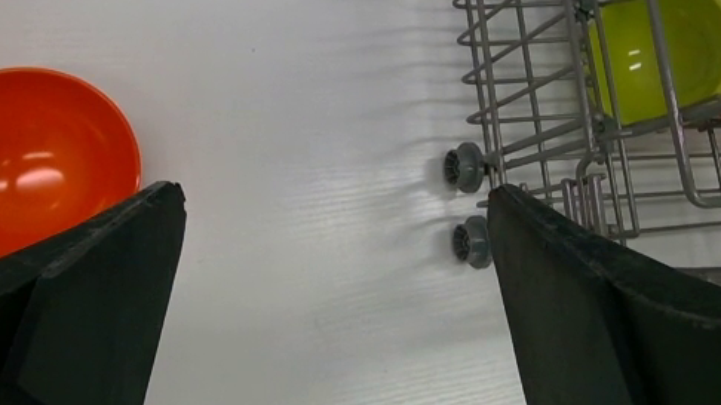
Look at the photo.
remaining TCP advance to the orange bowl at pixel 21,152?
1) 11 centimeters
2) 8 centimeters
1)
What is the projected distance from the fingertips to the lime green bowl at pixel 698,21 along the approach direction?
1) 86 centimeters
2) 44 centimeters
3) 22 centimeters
3)
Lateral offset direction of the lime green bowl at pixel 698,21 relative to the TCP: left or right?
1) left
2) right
2)
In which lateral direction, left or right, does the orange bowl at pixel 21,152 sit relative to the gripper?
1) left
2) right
1)
